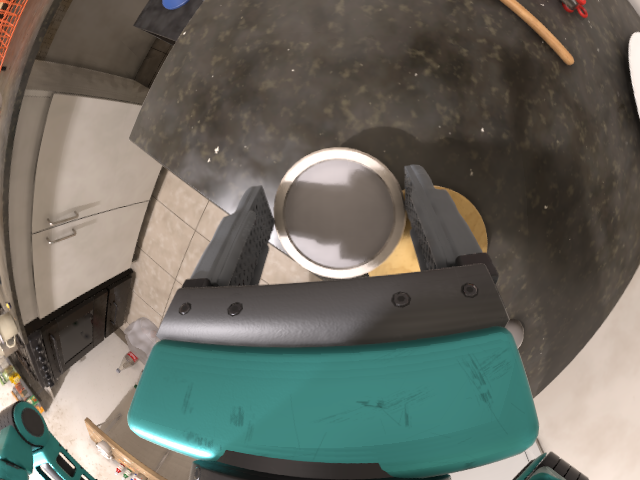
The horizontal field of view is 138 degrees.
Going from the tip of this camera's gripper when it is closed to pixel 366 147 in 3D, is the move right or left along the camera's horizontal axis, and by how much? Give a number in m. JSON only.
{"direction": "right", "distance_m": 0.028}

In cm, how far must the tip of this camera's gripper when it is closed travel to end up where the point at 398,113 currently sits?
9.7

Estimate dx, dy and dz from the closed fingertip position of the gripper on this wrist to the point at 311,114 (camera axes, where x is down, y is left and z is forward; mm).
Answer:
(-74, 16, 44)

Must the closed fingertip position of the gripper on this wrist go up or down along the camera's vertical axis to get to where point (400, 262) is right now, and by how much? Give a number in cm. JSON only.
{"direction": "down", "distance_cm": 4.3}

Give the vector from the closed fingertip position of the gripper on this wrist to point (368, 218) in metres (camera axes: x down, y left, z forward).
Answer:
(0.013, -0.020, 0.004)

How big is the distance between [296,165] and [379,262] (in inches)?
3.02

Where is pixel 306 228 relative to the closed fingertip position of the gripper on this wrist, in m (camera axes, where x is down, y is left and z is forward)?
(0.019, 0.017, 0.011)

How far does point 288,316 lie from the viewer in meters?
0.063

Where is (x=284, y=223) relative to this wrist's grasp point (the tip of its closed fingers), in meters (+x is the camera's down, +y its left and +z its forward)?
(0.016, 0.031, 0.011)

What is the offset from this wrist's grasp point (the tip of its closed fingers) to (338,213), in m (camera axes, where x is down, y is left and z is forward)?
(0.010, -0.002, 0.006)

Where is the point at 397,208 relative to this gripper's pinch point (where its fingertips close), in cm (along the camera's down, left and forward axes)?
(0.8, -3.6, -0.2)

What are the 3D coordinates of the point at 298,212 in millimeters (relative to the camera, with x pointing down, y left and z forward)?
(-17, 13, 160)

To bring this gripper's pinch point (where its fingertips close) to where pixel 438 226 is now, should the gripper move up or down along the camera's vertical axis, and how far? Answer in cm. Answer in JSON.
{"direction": "down", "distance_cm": 2.1}

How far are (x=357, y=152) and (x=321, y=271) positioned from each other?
0.249ft

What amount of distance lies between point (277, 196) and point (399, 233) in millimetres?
76

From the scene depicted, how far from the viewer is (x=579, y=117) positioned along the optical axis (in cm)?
15.0

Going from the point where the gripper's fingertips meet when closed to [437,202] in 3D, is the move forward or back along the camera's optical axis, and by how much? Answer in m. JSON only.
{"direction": "back", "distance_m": 0.049}

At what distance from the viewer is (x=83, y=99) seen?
47.7 cm

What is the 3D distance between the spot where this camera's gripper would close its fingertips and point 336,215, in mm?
13

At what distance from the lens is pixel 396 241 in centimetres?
15.4
